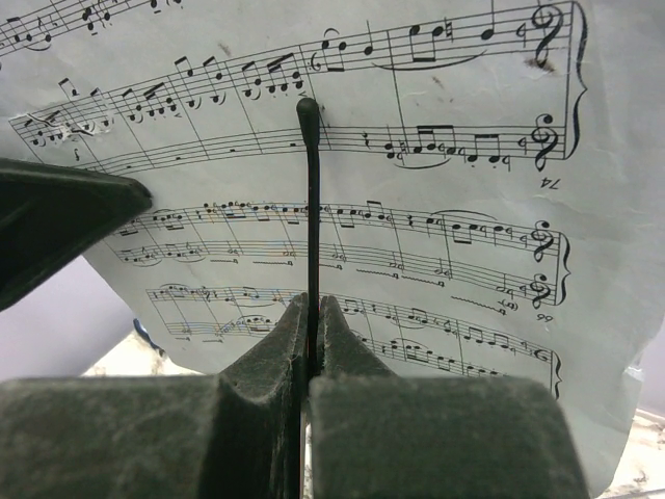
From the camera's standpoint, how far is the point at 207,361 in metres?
0.206

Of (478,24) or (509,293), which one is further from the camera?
(509,293)

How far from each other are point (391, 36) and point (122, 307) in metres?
0.912

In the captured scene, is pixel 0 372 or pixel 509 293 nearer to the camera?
pixel 509 293

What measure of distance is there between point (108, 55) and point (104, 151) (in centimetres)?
3.5

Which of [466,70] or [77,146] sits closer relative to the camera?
[466,70]

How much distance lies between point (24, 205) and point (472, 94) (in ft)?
0.491

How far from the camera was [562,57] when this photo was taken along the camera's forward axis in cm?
9.1

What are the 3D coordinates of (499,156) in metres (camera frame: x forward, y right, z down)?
(0.108, 0.044, -0.026)

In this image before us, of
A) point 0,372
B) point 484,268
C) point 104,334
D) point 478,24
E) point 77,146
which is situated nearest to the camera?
point 478,24

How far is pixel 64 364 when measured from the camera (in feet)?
2.569

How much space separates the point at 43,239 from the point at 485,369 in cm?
17.2

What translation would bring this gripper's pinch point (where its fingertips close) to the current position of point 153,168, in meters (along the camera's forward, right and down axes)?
(0.000, -0.062, -0.050)

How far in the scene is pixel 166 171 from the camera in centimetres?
15.0

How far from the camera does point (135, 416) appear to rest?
0.104ft

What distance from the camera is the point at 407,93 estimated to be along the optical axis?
107 mm

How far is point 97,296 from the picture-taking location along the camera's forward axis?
2.664ft

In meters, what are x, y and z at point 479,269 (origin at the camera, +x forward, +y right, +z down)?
(0.131, 0.046, 0.006)

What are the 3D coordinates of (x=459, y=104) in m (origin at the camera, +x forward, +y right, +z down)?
(0.104, 0.032, -0.038)

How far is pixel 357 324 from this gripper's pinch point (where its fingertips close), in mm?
26

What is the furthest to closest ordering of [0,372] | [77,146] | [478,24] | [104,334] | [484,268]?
[104,334] > [0,372] > [77,146] > [484,268] > [478,24]

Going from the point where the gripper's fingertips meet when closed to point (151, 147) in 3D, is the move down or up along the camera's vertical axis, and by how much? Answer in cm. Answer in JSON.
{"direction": "up", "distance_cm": 5.7}

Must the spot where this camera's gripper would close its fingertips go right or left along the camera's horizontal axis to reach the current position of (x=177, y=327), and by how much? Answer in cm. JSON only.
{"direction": "left", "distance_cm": 7.2}

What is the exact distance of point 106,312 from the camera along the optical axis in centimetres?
83.6

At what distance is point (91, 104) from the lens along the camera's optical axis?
0.140 m

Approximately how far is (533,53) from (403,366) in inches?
4.85

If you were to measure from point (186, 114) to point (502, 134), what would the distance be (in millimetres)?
100
